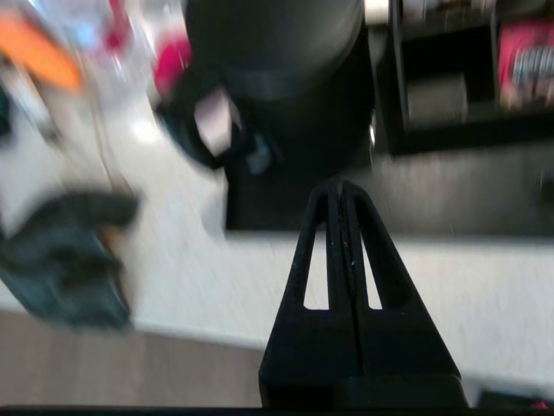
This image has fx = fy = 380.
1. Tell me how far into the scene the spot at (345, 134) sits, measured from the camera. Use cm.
The depth is 37.0 centimeters.
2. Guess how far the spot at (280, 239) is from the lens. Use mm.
It's roughly 406 millimeters from the lens.
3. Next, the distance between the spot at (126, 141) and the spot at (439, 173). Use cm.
Somewhere around 36.8 centimeters.
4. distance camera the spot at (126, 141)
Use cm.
Roughly 47.5 centimeters.
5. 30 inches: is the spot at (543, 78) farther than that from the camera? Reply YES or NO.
NO
